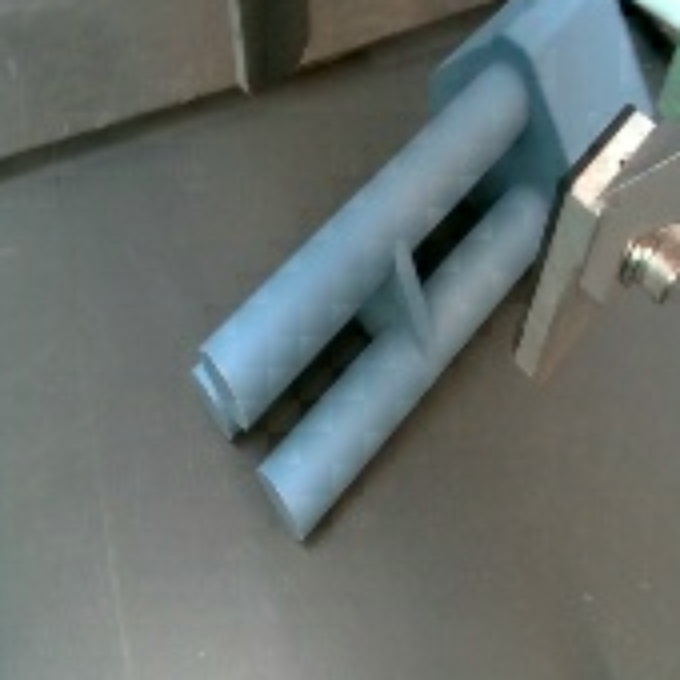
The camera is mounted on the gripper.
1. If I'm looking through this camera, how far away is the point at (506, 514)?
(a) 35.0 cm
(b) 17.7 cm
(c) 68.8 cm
b
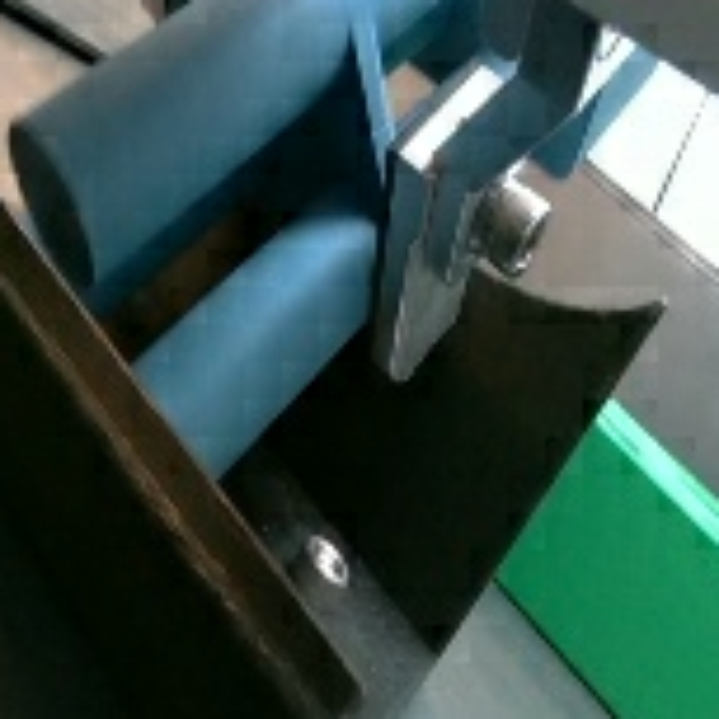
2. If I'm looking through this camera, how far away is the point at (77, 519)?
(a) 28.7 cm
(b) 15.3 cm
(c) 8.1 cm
c
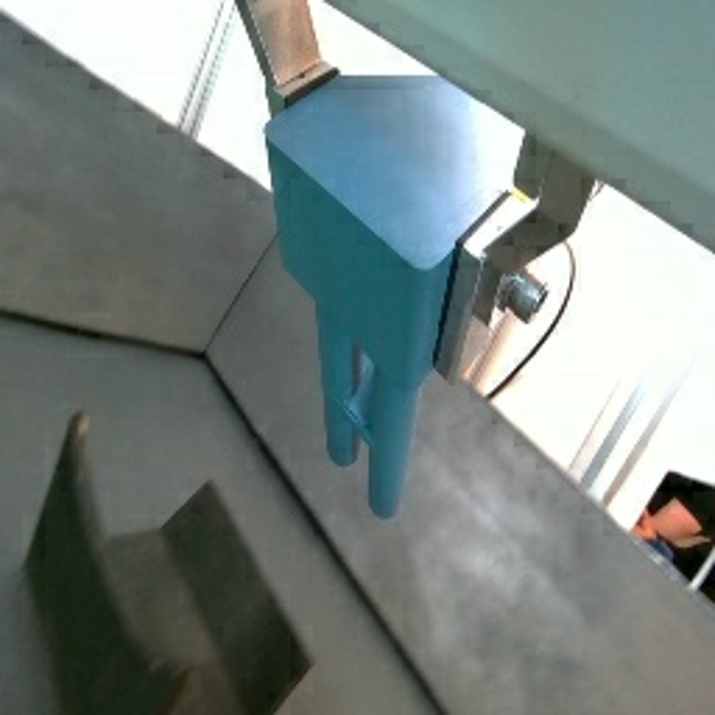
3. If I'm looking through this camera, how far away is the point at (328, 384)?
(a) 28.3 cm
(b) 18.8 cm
b
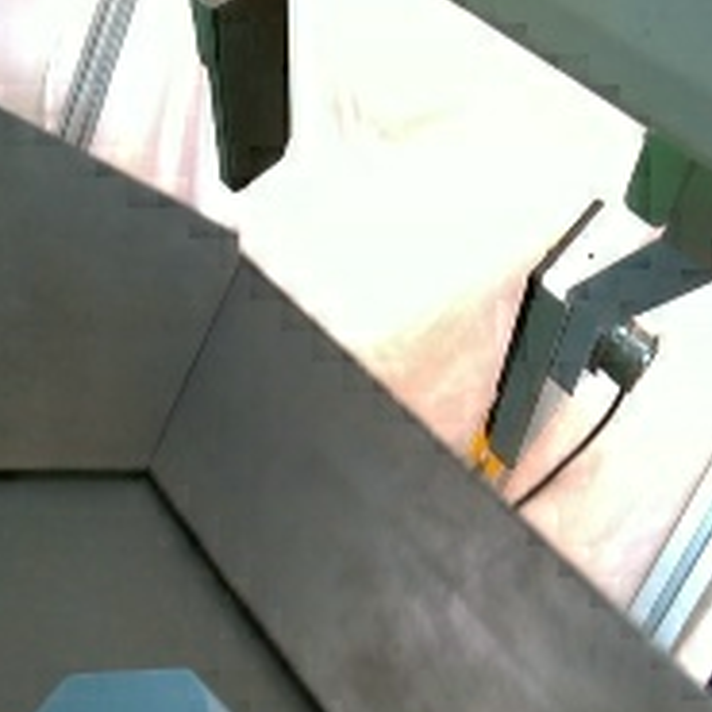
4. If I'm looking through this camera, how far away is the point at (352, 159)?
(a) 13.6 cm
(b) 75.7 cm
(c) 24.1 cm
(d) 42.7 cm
b
